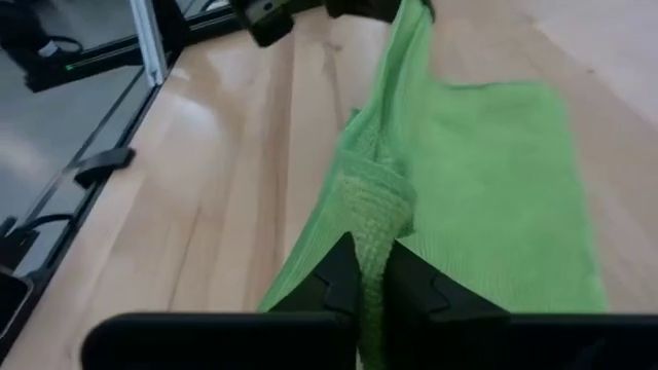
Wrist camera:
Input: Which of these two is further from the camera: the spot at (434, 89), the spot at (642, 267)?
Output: The spot at (434, 89) is deeper.
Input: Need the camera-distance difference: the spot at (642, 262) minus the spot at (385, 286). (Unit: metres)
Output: About 0.068 m further away.
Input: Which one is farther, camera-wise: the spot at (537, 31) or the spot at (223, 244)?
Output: The spot at (537, 31), I'd say.
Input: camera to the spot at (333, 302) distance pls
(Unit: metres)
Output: It's about 0.061 m away.
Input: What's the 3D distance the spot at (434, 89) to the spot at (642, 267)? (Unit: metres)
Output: Around 0.176 m.
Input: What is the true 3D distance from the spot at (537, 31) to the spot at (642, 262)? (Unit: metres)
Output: Best guess: 0.231 m.
